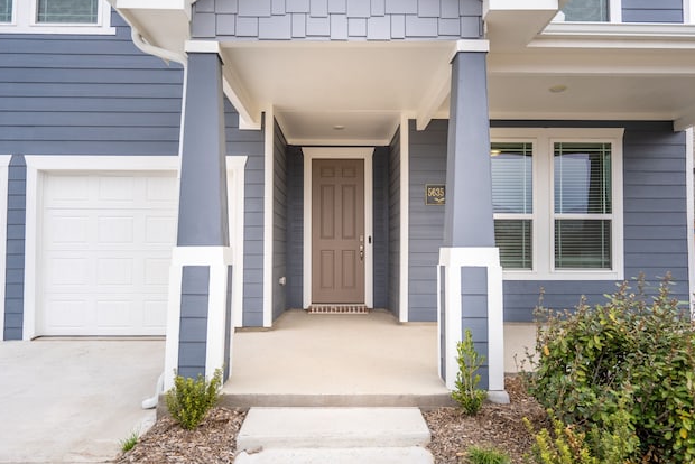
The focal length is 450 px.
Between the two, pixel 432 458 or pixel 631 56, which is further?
pixel 631 56

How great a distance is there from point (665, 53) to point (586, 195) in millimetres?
1915

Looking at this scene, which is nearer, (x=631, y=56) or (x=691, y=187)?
(x=631, y=56)

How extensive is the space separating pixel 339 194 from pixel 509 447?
4.27 metres

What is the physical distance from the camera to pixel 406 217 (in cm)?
497

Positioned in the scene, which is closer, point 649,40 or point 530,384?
point 530,384

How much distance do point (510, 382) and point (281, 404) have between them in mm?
1560

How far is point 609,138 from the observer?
5.05m

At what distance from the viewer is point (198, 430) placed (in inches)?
97.1

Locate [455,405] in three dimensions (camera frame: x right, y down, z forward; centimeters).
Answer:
(66, 105, 271)

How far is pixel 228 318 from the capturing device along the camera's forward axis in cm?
300

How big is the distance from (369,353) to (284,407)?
1106 mm

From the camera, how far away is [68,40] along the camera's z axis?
474 centimetres

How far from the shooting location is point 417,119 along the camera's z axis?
492 cm

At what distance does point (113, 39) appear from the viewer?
4766mm

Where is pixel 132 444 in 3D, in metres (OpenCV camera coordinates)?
(-1.14, 1.12, 2.37)

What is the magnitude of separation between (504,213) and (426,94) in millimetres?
1706

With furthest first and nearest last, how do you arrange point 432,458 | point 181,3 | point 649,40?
point 649,40, point 181,3, point 432,458

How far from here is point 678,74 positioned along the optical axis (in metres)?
3.54

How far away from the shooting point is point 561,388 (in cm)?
220

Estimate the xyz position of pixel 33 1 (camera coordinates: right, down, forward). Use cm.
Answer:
(-333, -244, 471)

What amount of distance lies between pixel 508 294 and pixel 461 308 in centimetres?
245

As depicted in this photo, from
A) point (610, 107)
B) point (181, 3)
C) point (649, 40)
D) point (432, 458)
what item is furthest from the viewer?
point (610, 107)
